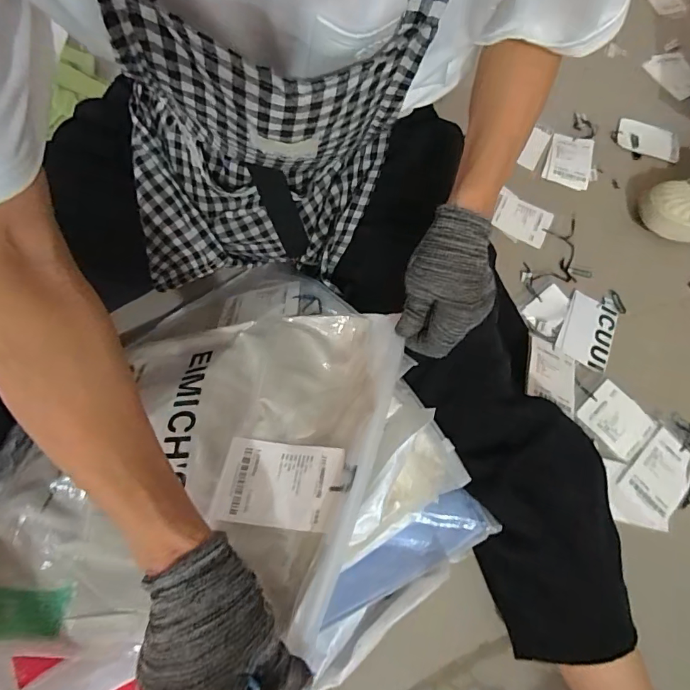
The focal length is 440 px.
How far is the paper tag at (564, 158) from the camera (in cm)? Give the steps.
Edge pixels: (585, 138), (570, 189)
Real size ≈ 8.6 cm
Size in the image = √((585 - 570)² + (189 - 138)²) = 53 px
Distance from the camera = focal length · real size / size in the image = 440 · 8.6 / 53 = 71.4 cm
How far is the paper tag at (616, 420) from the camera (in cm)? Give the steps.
Edge pixels: (588, 397), (642, 446)
Real size ≈ 9.1 cm
Size in the image = √((642 - 588)² + (446 - 397)²) = 73 px
Distance from the camera = focal length · real size / size in the image = 440 · 9.1 / 73 = 54.8 cm
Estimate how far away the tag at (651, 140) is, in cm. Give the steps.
Edge pixels: (615, 131), (679, 150)
Real size ≈ 11.3 cm
Size in the image = √((679 - 615)² + (150 - 131)²) = 67 px
Distance from the camera = focal length · real size / size in the image = 440 · 11.3 / 67 = 74.2 cm
